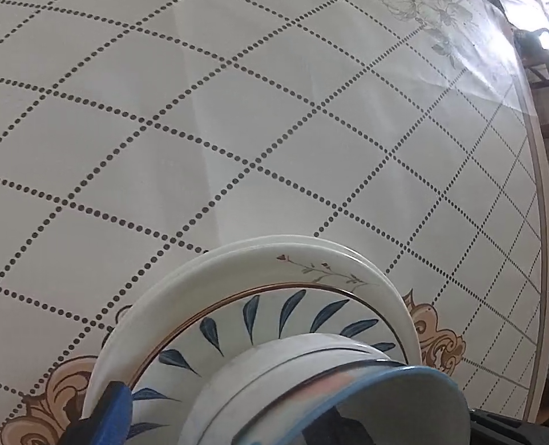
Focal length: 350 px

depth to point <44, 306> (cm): 15.4
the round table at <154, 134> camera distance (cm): 18.3
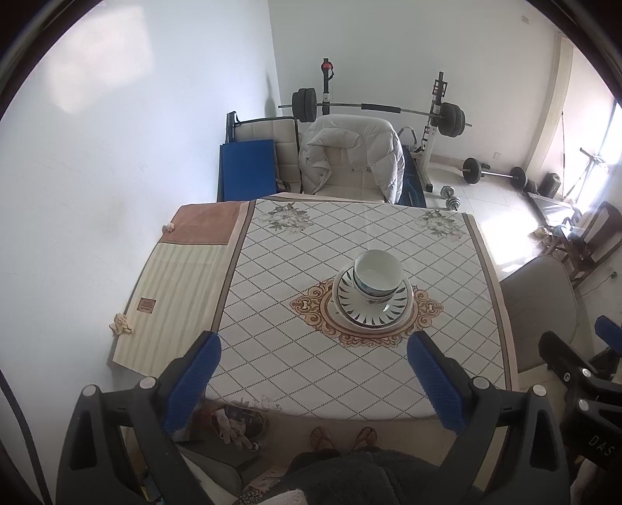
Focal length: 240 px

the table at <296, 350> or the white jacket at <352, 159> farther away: white jacket
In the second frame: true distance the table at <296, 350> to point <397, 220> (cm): 53.7
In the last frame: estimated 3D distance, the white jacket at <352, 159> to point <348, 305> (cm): 94.9
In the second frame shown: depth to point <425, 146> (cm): 200.7
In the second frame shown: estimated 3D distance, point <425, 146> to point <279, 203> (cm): 196.1
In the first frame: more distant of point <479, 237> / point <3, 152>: point <479, 237>
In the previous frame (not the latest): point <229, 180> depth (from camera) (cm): 19.8
